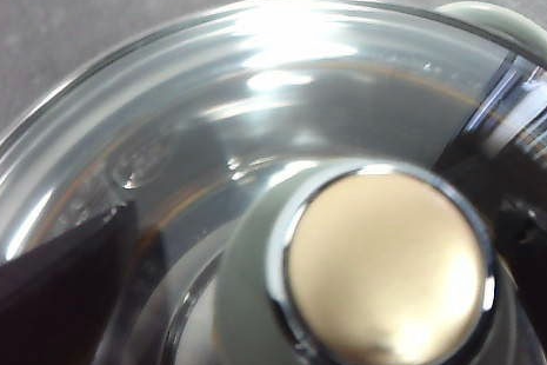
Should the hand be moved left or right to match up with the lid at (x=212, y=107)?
left
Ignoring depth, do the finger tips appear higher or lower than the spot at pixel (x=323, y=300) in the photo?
higher
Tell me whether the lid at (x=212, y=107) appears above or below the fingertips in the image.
above
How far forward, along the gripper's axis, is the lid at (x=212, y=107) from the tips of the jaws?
approx. 0.070 meters
